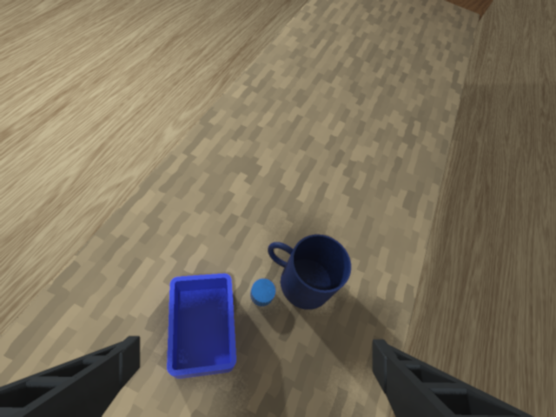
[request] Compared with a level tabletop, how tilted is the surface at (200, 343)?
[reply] 0°
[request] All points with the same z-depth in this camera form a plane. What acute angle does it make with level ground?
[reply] 32°
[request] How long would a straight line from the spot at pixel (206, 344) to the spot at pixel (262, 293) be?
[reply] 0.107 m
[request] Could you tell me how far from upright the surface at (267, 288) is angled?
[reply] 90°
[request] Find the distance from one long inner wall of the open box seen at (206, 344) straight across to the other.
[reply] 0.072 m
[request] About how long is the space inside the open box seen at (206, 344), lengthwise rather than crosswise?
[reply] 0.112 m
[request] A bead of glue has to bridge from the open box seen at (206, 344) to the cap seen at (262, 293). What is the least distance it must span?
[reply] 0.031 m
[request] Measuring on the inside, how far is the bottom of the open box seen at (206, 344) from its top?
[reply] 0.050 m
